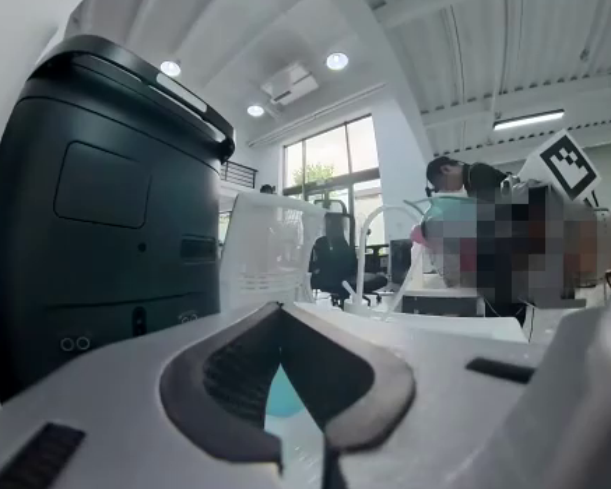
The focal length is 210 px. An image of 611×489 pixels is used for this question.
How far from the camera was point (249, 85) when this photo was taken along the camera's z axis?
465.1cm

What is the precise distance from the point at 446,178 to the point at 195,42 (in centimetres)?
568.8

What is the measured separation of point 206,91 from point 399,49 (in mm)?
5558

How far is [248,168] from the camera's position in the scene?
659.8 cm

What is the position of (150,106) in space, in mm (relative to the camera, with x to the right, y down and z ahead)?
(-299, -260, 285)

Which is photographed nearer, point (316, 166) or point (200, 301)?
point (200, 301)

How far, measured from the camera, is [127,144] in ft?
0.858

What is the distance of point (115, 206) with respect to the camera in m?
0.259

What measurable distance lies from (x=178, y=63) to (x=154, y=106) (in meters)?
5.848

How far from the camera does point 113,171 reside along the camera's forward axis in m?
0.248

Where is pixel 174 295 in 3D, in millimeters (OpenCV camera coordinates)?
(-262, 114, 384)

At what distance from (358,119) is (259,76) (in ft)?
9.819

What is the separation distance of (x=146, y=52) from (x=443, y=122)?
21.597ft

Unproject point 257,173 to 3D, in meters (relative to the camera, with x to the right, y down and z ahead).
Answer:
(-1.611, -2.410, 6.809)

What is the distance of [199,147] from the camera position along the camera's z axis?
426 mm

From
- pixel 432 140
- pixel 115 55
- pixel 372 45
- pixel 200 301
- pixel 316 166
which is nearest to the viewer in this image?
pixel 115 55

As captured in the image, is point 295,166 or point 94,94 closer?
point 94,94

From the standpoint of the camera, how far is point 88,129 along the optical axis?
0.196 m

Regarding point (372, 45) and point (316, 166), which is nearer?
point (372, 45)

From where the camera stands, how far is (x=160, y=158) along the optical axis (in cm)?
32.8

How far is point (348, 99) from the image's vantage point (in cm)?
439.2

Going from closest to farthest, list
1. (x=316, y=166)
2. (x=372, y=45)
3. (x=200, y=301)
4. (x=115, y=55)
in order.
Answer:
(x=115, y=55) < (x=200, y=301) < (x=372, y=45) < (x=316, y=166)

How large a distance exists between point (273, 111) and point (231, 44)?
2.279 meters
